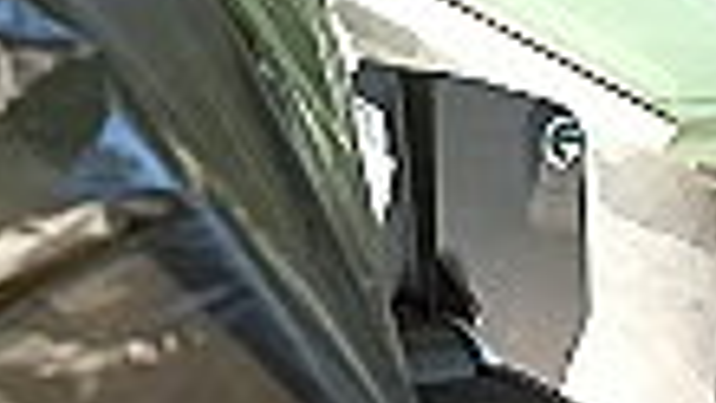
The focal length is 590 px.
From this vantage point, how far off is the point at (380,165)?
0.61 metres
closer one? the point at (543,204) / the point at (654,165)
the point at (543,204)
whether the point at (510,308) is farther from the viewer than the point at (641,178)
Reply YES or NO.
NO
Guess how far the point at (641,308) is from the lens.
1.28 metres
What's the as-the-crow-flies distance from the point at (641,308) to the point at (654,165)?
0.29 metres
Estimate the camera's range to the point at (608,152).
1.20 metres
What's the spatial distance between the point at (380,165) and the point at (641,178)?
0.86 metres
